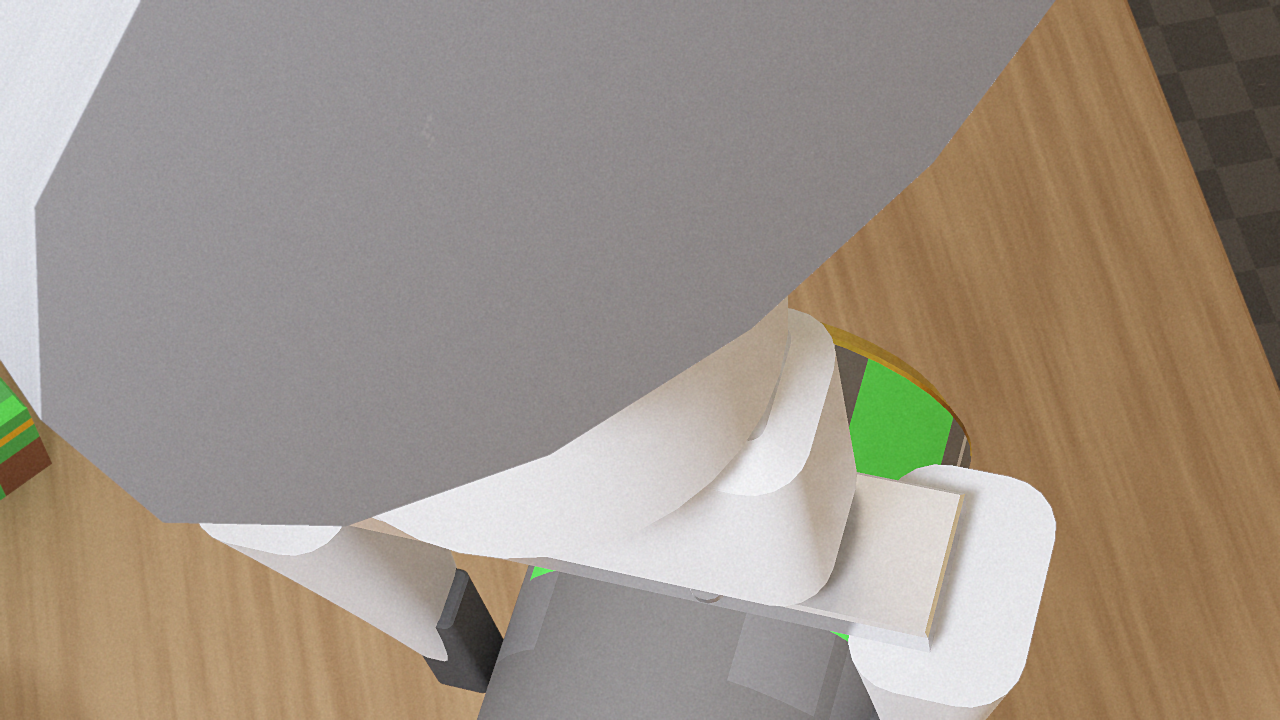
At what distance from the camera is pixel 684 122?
176mm

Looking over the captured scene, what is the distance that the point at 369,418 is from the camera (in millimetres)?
180

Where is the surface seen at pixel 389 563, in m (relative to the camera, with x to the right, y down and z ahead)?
(-0.036, 0.029, 0.354)

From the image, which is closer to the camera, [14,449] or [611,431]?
[611,431]

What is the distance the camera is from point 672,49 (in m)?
0.168

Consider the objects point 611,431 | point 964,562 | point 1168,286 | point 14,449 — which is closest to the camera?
point 611,431

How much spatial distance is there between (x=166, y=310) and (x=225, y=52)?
22 millimetres

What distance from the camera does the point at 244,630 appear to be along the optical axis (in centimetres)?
73.7

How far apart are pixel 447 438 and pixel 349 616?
1.832 feet

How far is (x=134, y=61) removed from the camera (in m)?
0.134

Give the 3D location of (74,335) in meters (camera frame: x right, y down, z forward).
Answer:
(-0.034, -0.001, 0.150)

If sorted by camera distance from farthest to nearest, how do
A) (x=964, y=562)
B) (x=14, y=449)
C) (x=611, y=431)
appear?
(x=14, y=449), (x=964, y=562), (x=611, y=431)

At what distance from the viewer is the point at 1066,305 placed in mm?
793

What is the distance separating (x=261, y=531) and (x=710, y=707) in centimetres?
7.5

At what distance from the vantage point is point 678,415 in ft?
0.838

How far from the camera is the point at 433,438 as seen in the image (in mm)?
189

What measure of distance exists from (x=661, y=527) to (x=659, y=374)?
0.091 meters

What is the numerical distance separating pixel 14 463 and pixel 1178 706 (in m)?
0.356

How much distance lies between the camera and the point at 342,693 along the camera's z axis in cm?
72.7

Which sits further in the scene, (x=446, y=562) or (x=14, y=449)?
(x=14, y=449)

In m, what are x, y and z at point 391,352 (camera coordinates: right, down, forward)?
(-0.018, -0.001, 0.175)

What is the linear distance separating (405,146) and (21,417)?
0.604 m

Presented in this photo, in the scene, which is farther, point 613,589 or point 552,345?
point 613,589
